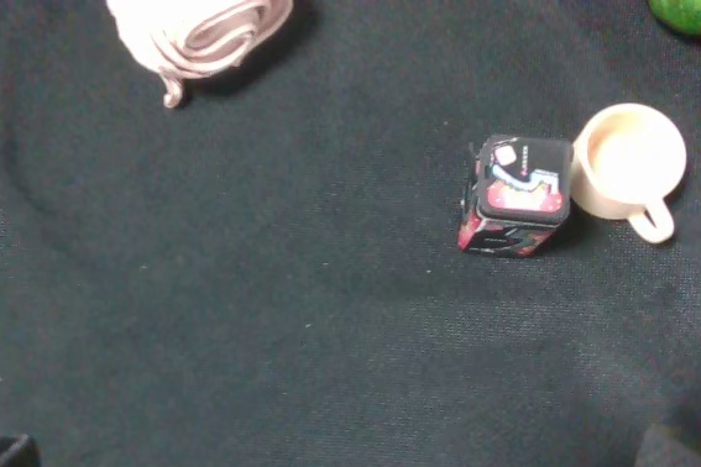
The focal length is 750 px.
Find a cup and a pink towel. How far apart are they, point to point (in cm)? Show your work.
Cup: at (631, 153), depth ~ 42.7 cm
Pink towel: at (183, 40), depth ~ 40.1 cm
Difference across the image ~ 25.4 cm
Depth difference = 42.7 - 40.1 = 2.6 cm
Straight-line distance = sqrt(difference across the image**2 + depth difference**2) = sqrt(25.4**2 + 2.6**2) = 25.5 cm
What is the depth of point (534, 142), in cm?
35.9
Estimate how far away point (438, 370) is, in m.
0.415
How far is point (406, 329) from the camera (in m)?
0.421
